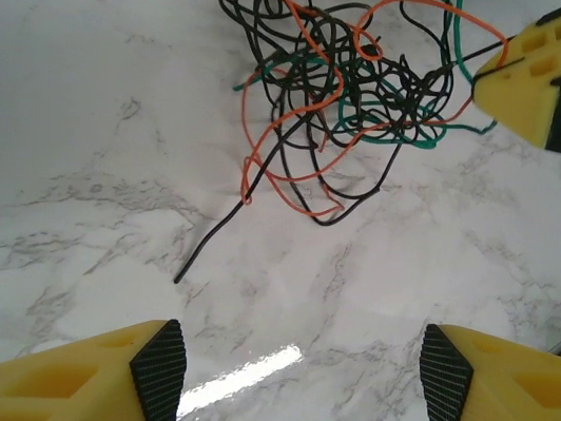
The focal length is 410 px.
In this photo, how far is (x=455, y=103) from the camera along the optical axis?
0.365 meters

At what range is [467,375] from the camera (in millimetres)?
69

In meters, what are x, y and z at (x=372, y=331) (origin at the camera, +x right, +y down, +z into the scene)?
(0.067, 0.087, 0.292)

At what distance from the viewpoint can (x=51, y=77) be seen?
7.73 inches

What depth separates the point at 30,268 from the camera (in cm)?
18.6

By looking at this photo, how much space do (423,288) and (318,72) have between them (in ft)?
0.608

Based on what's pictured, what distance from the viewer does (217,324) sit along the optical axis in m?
0.231

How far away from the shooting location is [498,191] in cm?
39.4

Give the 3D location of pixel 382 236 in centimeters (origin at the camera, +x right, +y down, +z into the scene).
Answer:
(7.6, 2.0, 30.4)

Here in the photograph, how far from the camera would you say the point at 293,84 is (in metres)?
0.268

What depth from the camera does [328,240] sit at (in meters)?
0.277

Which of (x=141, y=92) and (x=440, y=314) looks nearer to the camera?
(x=141, y=92)

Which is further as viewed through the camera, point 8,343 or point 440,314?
point 440,314

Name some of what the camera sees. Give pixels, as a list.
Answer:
- cables (344, 91)

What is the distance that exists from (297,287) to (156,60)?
15.5 centimetres

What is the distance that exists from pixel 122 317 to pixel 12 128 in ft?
0.327

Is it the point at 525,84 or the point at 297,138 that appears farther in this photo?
the point at 297,138

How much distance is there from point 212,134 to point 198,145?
0.011 meters
